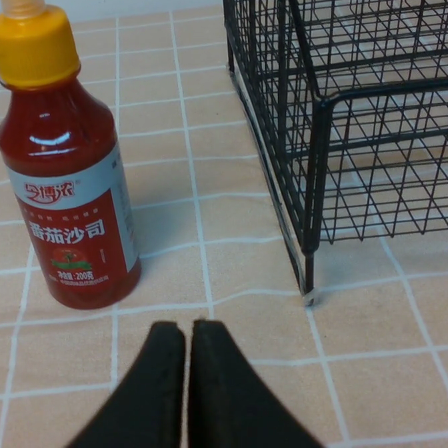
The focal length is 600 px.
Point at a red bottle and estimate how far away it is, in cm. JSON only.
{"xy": [57, 142], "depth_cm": 24.3}
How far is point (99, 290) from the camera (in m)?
0.29
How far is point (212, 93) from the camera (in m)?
0.45
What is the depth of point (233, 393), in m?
0.09
